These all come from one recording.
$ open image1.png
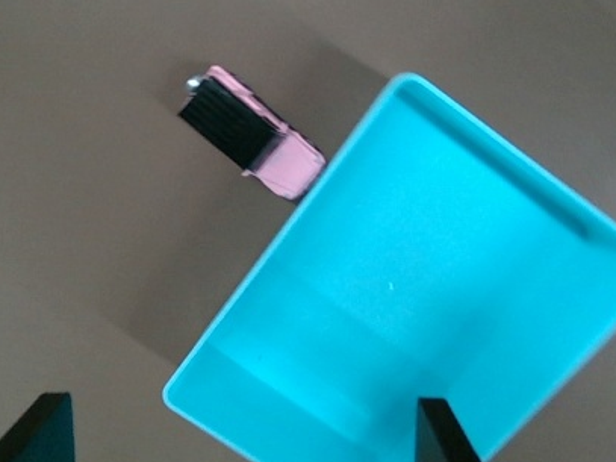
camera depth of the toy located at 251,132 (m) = 0.465
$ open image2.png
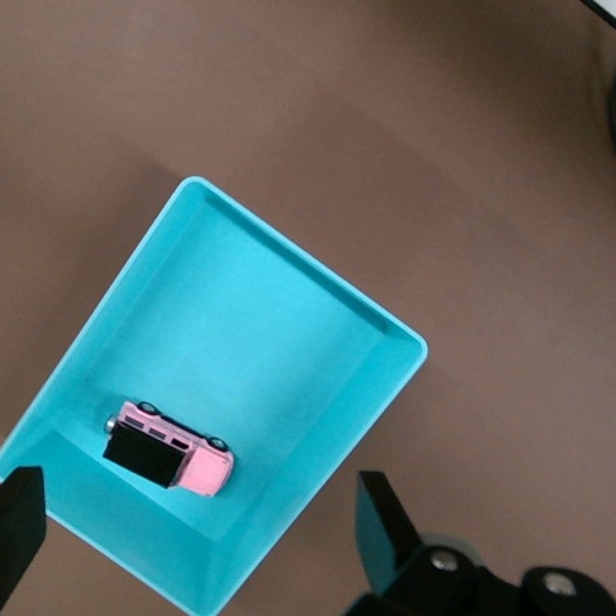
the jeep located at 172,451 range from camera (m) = 0.505
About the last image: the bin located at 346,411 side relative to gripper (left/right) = right
